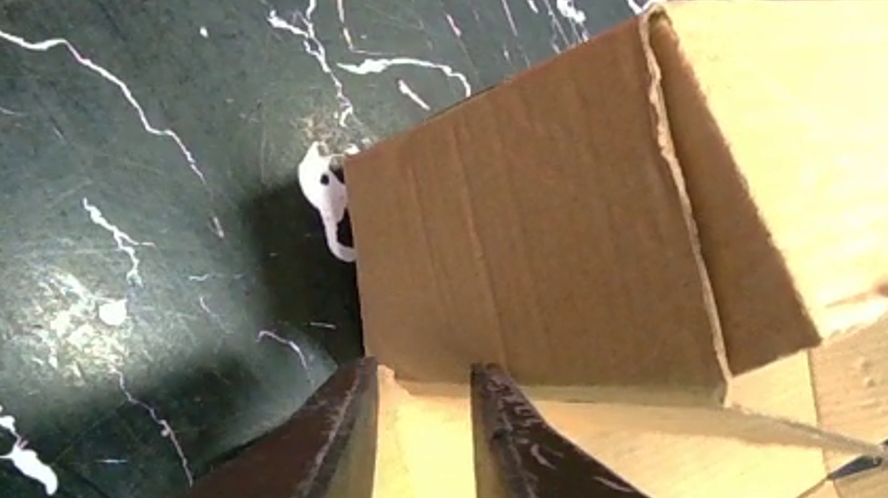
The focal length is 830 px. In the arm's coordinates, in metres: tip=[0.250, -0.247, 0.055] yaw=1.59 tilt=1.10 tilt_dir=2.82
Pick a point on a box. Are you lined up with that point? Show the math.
Box: at (692, 226)
Going straight down, the gripper lands at: (308, 383)
Gap right in the picture ≈ 0.006 m
Gap up in the picture ≈ 0.021 m
Picture right, in the arm's axes = (cos(yaw), sin(yaw)) = (cos(1.59), sin(1.59)) = (-0.019, 1.000)
Picture up, in the arm's axes = (-sin(yaw), cos(yaw)) = (-1.000, -0.019)
Move = gap right * picture right + gap up * picture up = 0.006 * (-0.019, 1.000) + 0.021 * (-1.000, -0.019) = (-0.021, 0.006) m
Target = tip + move = (0.250, -0.247) + (-0.021, 0.006) = (0.229, -0.241) m
Length of the move = sqrt((-0.021)^2 + 0.006^2) = 0.022 m
Lined up (within 0.02 m)? 0.022 >= 0.02, so no
